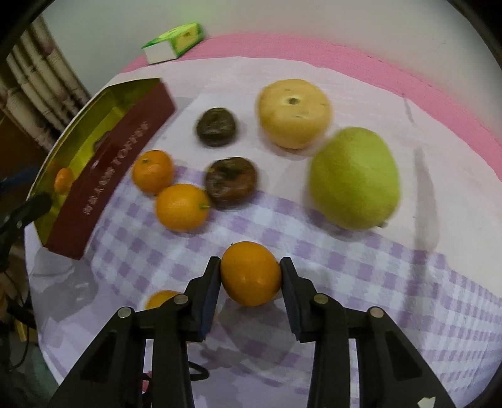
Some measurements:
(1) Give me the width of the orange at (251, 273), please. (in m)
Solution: around 0.033 m
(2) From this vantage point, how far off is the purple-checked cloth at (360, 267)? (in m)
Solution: around 0.120 m
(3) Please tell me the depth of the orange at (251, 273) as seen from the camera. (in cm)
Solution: around 9.7 cm
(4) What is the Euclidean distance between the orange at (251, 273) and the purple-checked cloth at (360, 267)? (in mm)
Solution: around 83 mm
